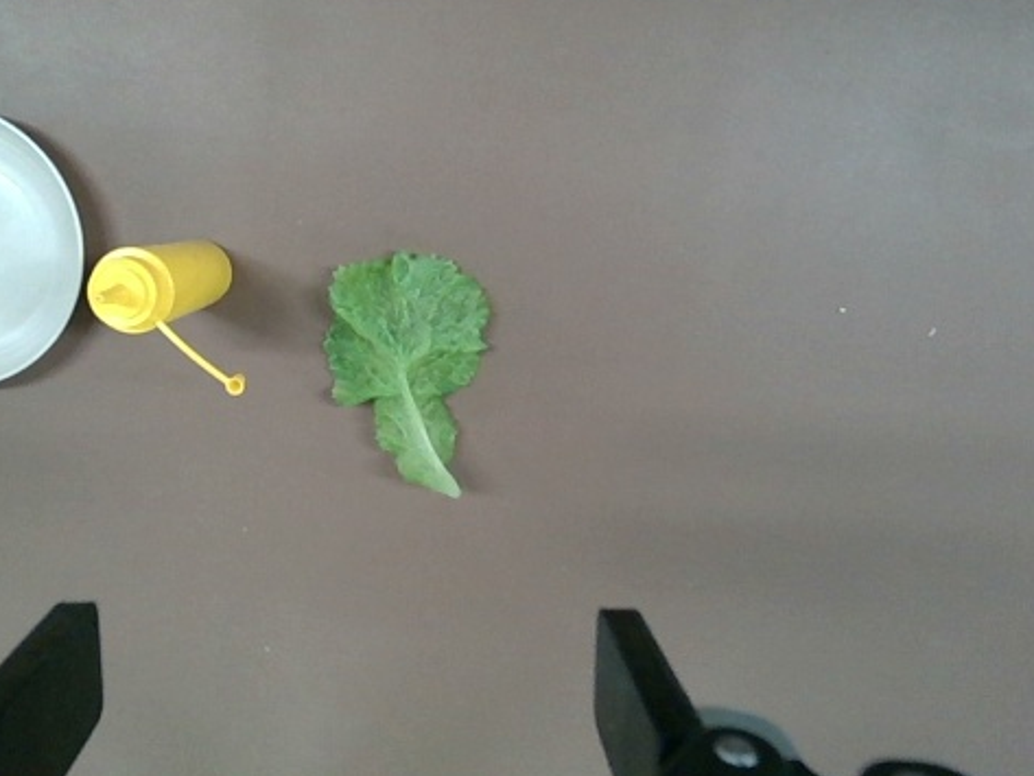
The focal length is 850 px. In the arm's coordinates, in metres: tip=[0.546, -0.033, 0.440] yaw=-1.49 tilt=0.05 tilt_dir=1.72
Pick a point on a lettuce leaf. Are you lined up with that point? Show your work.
Lettuce leaf: pixel (403, 342)
Going straight down, the gripper lands at: (420, 333)
Offset right in the image ~ -0.012 m
Offset up in the image ~ -0.006 m
Image right, in the arm's axes = (cos(yaw), sin(yaw)) = (cos(-1.49), sin(-1.49)) = (0.081, -0.997)
Image up, in the arm's axes = (-sin(yaw), cos(yaw)) = (0.997, 0.081)
Move = offset right * image right + offset up * image up = -0.012 * (0.081, -0.997) + (-0.006) * (0.997, 0.081) = (-0.007, 0.011) m
Goal = tip + move = (0.546, -0.033) + (-0.007, 0.011) = (0.539, -0.022) m
Distance to move = sqrt((-0.007)**2 + 0.011**2) = 0.013 m
Lined up (within 0.02 m)? 0.013 < 0.02, so yes
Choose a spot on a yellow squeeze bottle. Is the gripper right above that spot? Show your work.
Yellow squeeze bottle: pixel (162, 285)
Going straight down, the gripper lands at: (420, 333)
Offset right in the image ~ -0.142 m
Offset up in the image ~ 0.043 m
Image right, in the arm's axes = (cos(yaw), sin(yaw)) = (cos(-1.49), sin(-1.49)) = (0.081, -0.997)
Image up, in the arm's axes = (-sin(yaw), cos(yaw)) = (0.997, 0.081)
Move = offset right * image right + offset up * image up = -0.142 * (0.081, -0.997) + 0.043 * (0.997, 0.081) = (0.031, 0.145) m
Goal = tip + move = (0.546, -0.033) + (0.031, 0.145) = (0.577, 0.112) m
Distance to move = sqrt(0.031**2 + 0.145**2) = 0.148 m
Lined up (within 0.02 m)? 0.148 >= 0.02, so no
